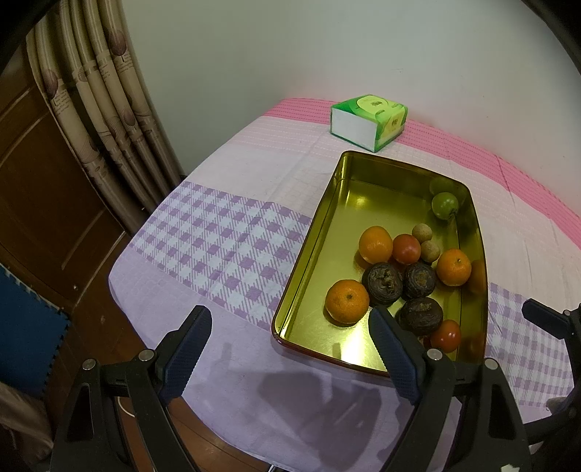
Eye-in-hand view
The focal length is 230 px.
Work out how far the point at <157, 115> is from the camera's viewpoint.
I'd estimate 783 millimeters.
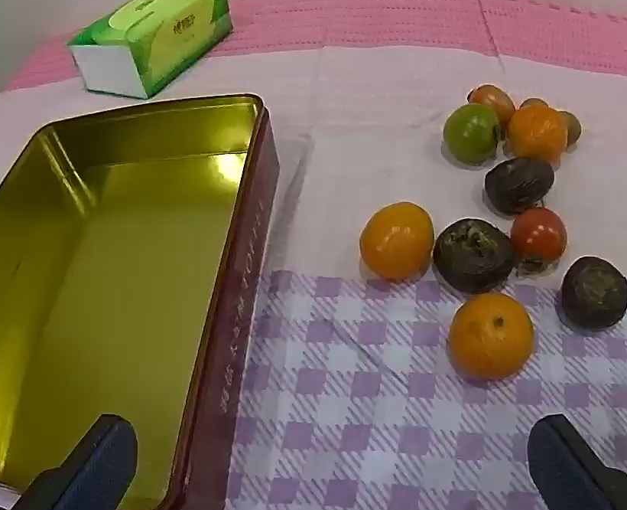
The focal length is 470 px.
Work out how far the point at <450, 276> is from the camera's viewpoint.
I'd estimate 220 millimeters.
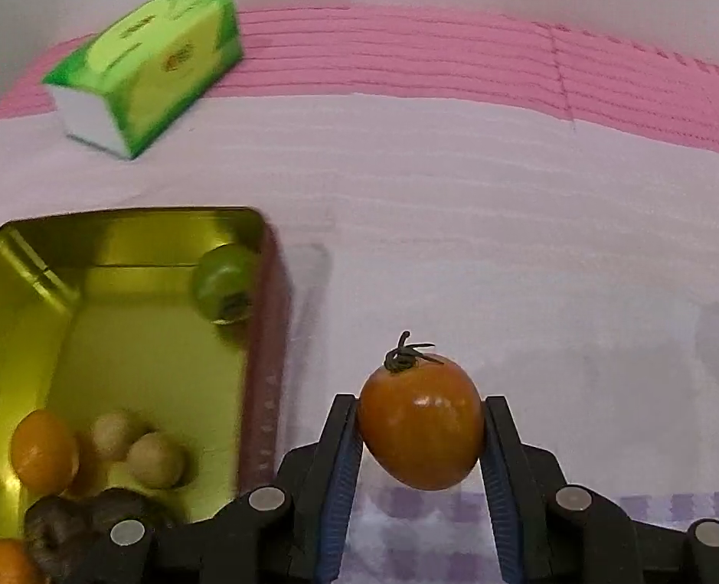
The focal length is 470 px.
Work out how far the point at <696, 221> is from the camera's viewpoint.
I'd estimate 236 millimeters.
